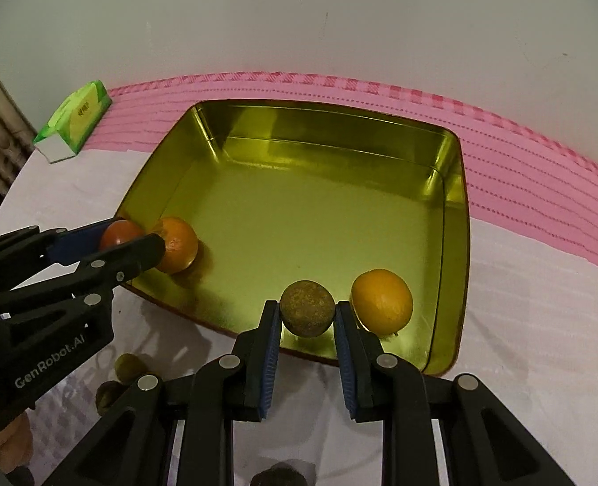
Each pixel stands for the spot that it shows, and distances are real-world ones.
The direct distance between point (334, 414) and point (480, 283) works out to 5.4 inches.
Between point (180, 366) and point (334, 414), the lens is nearest to point (334, 414).
distance from point (180, 366) to point (347, 88) is roughly 12.4 inches
